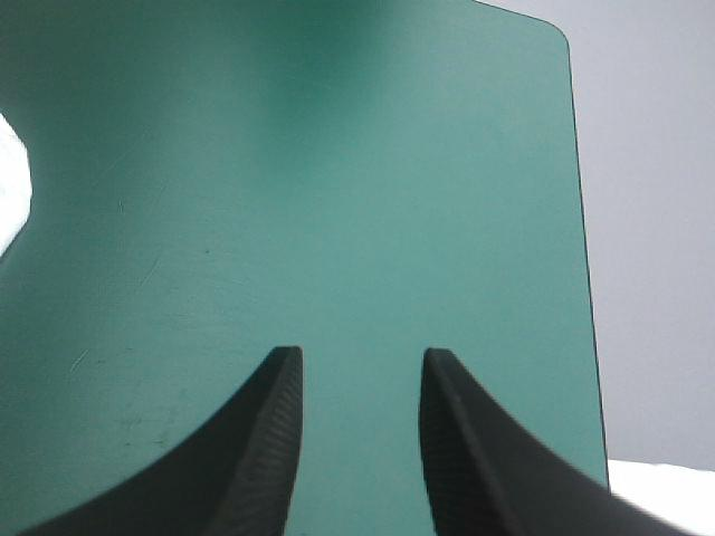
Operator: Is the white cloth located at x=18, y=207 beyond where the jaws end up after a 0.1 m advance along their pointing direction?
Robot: yes
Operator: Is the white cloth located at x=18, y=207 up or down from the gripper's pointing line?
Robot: down
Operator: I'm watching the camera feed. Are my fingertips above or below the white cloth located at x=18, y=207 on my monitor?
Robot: below
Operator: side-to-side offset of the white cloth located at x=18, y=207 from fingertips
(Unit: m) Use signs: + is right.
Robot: -0.245
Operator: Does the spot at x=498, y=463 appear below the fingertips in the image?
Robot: yes
